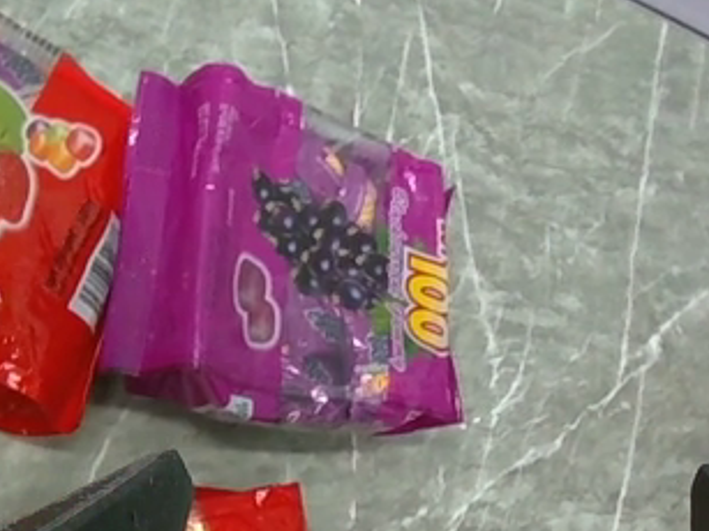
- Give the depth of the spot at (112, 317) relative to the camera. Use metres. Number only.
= 0.370
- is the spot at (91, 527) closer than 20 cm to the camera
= yes
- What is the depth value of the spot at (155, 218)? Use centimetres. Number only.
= 38.5
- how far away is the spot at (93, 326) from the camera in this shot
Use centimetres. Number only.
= 36.9
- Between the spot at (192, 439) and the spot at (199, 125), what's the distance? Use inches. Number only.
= 5.5
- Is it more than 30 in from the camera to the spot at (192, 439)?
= no
